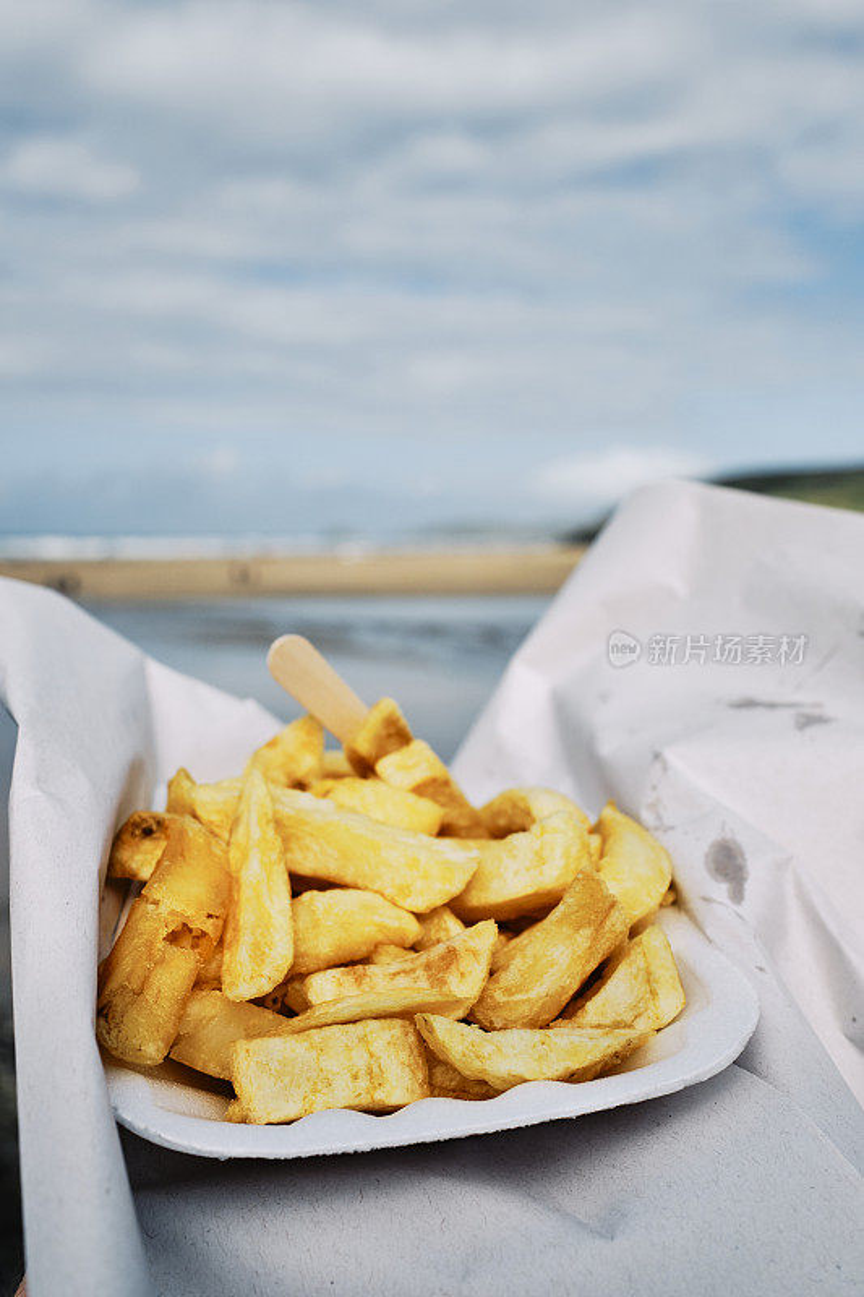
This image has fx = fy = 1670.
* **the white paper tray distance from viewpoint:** 413 mm
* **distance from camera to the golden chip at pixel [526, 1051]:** 433 mm
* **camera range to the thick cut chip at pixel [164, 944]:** 461 mm
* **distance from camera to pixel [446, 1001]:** 443 mm
